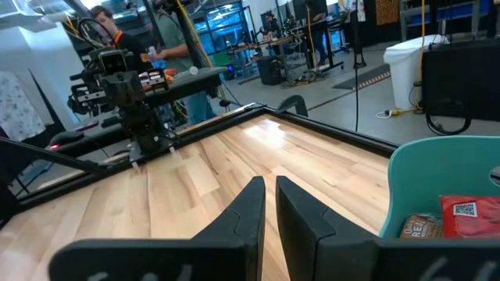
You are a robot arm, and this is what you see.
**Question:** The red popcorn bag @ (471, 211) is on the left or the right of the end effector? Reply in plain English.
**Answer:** Right for the red popcorn bag @ (471, 211).

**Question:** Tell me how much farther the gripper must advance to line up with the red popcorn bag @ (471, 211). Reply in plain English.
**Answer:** It's 6.4 centimetres.

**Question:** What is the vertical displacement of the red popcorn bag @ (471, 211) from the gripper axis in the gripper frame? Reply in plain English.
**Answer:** I'd say 6.0 centimetres down.

